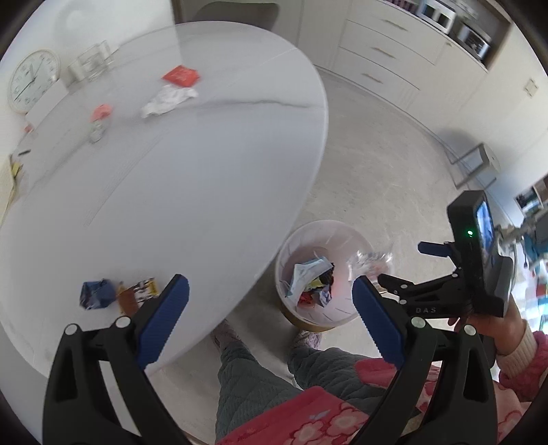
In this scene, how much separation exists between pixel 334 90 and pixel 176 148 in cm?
172.6

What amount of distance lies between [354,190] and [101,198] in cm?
117.6

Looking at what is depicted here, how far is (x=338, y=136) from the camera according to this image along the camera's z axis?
4.210 ft

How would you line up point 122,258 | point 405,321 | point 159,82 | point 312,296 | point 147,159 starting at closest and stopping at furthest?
point 405,321
point 122,258
point 147,159
point 159,82
point 312,296

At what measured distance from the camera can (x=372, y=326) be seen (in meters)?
0.082

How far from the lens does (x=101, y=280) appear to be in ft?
0.671

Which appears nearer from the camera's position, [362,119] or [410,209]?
[410,209]

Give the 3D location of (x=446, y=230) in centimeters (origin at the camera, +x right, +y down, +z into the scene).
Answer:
(123.4, 5.3, 109.5)

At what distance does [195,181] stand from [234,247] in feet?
0.338

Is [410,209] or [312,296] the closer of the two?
[312,296]

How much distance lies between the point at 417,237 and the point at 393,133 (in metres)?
0.850

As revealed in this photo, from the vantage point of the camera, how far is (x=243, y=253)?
23.2 cm

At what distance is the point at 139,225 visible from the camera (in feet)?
0.769

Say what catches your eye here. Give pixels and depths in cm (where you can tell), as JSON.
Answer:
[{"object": "glass container", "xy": [92, 62]}, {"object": "wall clock", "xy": [31, 79]}, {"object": "white crumpled tissue", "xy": [168, 99], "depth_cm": 28.2}, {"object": "blue wrapper", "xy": [96, 293], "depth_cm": 17.1}, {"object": "white table", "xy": [192, 164], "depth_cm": 26.9}, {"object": "red packet", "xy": [182, 75], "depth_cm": 32.3}]

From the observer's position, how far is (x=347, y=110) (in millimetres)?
1393

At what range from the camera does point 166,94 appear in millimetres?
292

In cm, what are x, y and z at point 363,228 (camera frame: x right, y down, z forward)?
(50.6, 3.1, 106.3)

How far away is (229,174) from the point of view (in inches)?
10.46
